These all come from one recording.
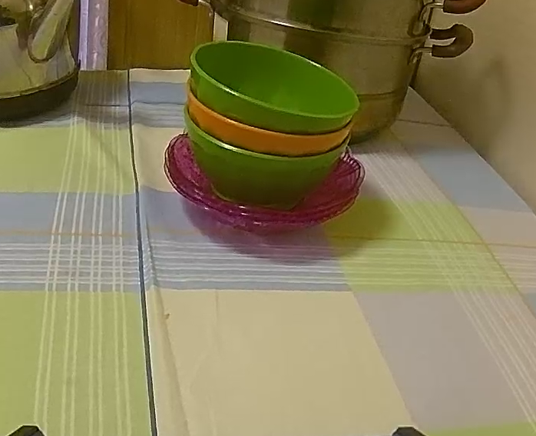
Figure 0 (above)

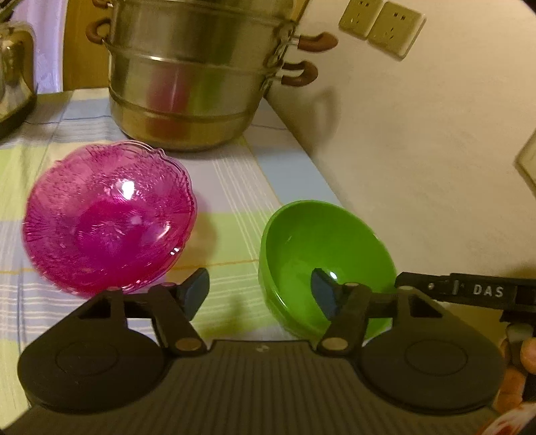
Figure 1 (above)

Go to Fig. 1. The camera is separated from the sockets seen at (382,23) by 277 mm.
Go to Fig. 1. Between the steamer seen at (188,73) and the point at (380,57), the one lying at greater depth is the point at (380,57).
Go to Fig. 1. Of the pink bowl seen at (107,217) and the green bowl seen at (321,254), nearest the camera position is the pink bowl.
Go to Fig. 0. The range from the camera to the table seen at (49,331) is 379 mm.
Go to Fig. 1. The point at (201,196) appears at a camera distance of 310 mm.
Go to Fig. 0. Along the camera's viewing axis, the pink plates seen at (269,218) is 467 mm out.
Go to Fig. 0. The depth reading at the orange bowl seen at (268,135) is 441 mm.
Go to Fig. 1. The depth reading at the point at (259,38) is 245 mm.
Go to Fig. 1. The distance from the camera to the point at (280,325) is 233 mm.
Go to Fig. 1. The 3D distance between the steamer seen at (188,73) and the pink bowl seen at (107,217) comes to 185 mm.
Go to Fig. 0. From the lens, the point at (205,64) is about 492 mm away.
